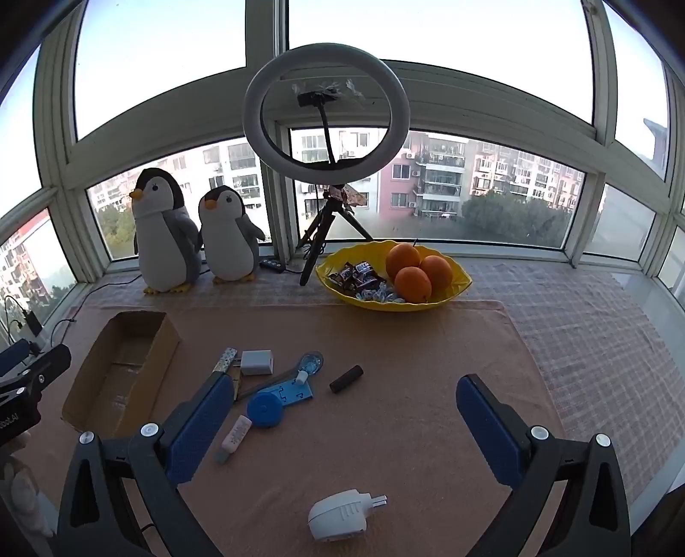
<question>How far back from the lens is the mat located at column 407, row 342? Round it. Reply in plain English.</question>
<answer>It's about 43 cm away.</answer>
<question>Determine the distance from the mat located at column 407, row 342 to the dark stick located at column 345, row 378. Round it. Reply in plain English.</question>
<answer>About 13 cm.</answer>
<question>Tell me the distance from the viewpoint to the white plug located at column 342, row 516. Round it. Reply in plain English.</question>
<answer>Maybe 19 cm.</answer>
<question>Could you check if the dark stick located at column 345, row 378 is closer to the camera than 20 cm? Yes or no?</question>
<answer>No.</answer>
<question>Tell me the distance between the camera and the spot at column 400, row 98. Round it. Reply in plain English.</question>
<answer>I'd estimate 29 cm.</answer>
